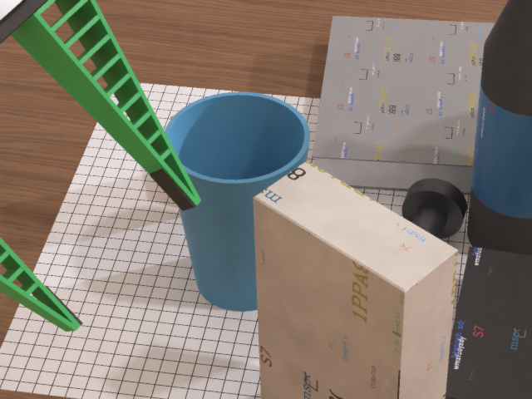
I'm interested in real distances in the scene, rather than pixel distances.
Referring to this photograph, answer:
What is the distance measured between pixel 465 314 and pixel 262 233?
16.1 cm

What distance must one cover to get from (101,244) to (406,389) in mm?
276

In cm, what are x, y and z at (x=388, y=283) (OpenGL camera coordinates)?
(5.4, -3.7, -64.0)

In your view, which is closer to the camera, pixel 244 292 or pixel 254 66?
pixel 244 292

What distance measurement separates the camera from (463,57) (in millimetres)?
991

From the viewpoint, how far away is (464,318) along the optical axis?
2.615ft

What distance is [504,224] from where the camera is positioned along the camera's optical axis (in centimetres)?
84.9

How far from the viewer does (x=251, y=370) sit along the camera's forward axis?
81.2 centimetres

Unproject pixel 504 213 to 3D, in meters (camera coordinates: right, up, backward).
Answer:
(0.140, -0.008, -0.844)

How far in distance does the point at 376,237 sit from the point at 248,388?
0.176m

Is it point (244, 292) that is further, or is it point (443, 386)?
point (244, 292)

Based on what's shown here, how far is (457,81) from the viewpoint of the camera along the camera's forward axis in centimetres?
97.1

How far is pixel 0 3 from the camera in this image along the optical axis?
493mm

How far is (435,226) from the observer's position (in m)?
0.858

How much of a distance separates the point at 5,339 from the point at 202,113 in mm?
173

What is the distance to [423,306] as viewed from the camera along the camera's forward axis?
65.5 centimetres

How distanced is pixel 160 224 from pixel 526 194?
0.754ft

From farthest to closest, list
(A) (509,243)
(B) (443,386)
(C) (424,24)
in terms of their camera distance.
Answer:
(C) (424,24)
(A) (509,243)
(B) (443,386)

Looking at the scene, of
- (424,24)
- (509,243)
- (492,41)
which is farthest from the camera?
(424,24)

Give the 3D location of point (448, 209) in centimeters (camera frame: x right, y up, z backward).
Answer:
(11.0, -0.6, -87.1)

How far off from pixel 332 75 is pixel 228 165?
0.159 m

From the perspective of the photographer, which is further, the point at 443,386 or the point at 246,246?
the point at 246,246

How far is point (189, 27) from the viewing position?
1070 millimetres
